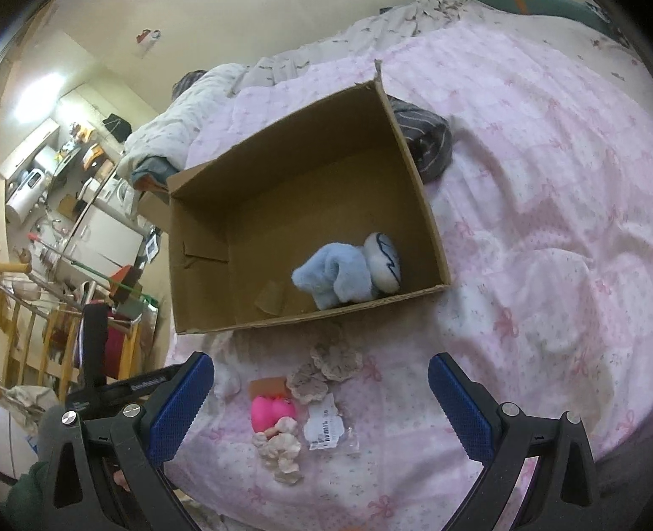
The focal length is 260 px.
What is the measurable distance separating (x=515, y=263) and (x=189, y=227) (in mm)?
375

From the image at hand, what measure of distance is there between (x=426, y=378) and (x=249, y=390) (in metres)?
0.189

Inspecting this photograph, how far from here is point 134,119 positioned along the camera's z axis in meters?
2.281

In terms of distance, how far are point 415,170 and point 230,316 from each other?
11.42 inches

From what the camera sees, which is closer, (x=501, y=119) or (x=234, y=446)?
(x=234, y=446)

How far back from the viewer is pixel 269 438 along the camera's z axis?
19.8cm

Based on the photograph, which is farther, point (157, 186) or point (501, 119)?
point (157, 186)

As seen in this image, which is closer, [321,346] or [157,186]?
[321,346]

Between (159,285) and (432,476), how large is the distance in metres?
2.014

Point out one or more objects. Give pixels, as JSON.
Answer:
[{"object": "drying rack", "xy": [33, 326]}]

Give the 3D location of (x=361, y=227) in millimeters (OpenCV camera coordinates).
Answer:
(38, -41, 279)

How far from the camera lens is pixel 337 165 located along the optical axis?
0.987 feet

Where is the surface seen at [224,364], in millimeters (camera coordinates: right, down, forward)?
(-130, 125, 296)

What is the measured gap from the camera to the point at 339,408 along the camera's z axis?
21.1 centimetres

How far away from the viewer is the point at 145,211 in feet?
2.802

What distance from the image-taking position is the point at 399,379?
198 millimetres

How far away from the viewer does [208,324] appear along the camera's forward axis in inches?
11.70

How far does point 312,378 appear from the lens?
0.230 metres
